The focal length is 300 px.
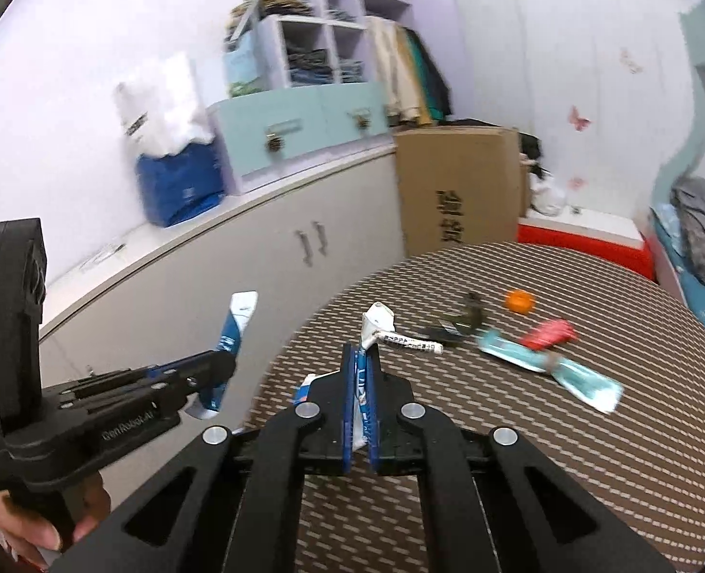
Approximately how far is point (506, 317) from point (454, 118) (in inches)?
59.01

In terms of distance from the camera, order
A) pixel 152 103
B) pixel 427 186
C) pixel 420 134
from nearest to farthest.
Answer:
pixel 152 103
pixel 420 134
pixel 427 186

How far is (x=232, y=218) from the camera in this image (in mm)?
688

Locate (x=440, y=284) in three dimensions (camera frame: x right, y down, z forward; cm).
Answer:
(11.6, -0.3, 37.7)

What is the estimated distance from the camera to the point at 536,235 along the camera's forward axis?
3.872 feet

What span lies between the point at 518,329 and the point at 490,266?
133 millimetres

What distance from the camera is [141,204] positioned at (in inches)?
32.77

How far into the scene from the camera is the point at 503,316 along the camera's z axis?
11.90 inches

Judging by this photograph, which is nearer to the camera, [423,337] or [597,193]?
[423,337]

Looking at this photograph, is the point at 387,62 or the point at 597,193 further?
the point at 597,193

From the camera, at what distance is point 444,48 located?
117.1cm

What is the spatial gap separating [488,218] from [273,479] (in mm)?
1116

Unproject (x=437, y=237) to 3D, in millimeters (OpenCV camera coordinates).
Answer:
(348, -203, 1181)

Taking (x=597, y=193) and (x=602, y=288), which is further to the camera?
(x=597, y=193)

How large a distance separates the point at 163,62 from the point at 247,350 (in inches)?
35.01

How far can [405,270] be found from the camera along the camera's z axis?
422mm

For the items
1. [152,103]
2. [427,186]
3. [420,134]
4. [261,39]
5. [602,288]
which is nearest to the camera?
[602,288]

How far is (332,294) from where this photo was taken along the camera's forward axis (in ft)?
3.411

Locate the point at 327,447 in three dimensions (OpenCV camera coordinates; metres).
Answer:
(-0.007, 0.042, 0.070)

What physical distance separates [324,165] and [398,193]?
0.375m

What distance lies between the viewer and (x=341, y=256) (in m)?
1.034

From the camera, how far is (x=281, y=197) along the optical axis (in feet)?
2.576

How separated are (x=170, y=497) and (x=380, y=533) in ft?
0.537
